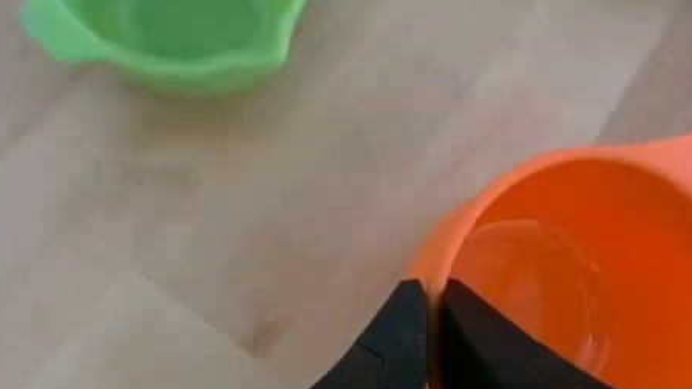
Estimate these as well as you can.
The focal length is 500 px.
From where the picture was taken, the point at (505, 53) is about 176 mm away.
The camera's distance to the point at (439, 264) comes out to 98 mm.
Measured point to point, the point at (439, 264) and the point at (118, 187) are 97 mm apart.
From the viewpoint of this photo, the point at (104, 366) is 135 mm away.
In this photo, of the point at (377, 77) and the point at (400, 371), the one closer to the camera is the point at (400, 371).
In this image, the depth of the point at (118, 187) is roughly 146 mm.
